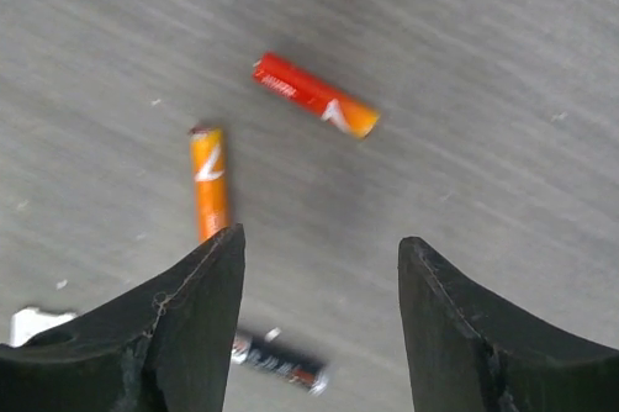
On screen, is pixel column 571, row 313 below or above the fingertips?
Below.

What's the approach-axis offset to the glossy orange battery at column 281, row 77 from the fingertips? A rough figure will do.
Approx. 54mm.

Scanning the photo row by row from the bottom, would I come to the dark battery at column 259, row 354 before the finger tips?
Yes.

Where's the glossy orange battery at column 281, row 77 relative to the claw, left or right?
Left.

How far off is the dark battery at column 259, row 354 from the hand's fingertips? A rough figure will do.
Approx. 72mm.

